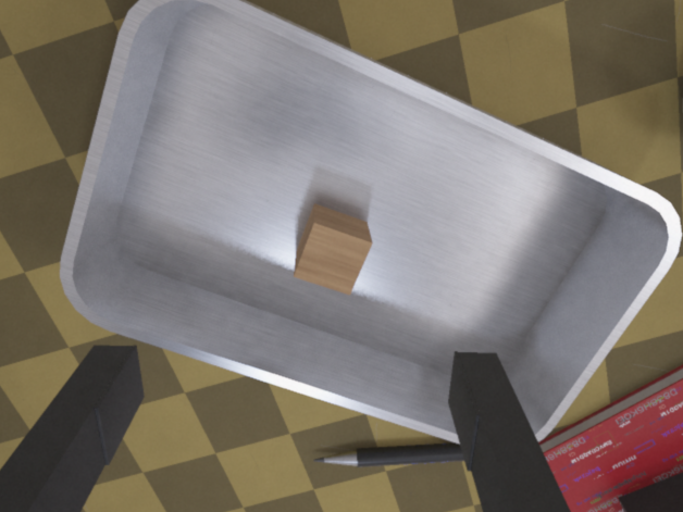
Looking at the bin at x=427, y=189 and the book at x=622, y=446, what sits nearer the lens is the bin.
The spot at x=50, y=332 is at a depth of 0.29m.
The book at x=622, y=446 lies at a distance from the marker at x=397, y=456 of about 0.14m.
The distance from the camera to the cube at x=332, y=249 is 0.25m.
